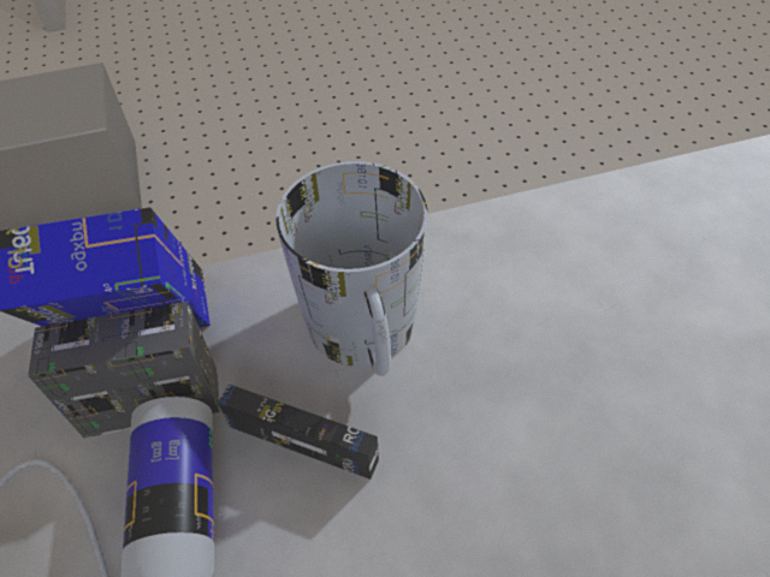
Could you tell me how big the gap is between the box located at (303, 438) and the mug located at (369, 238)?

0.041 m.

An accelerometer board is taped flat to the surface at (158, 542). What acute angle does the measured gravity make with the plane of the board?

87°.

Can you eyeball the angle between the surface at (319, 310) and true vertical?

3°.

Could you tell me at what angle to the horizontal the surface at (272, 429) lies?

90°.

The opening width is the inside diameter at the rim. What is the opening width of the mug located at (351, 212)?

0.095 m.

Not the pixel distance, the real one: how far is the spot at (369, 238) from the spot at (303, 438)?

0.166 m.

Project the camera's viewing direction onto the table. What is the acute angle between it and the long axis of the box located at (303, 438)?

67°.

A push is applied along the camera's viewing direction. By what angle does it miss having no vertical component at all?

53°.

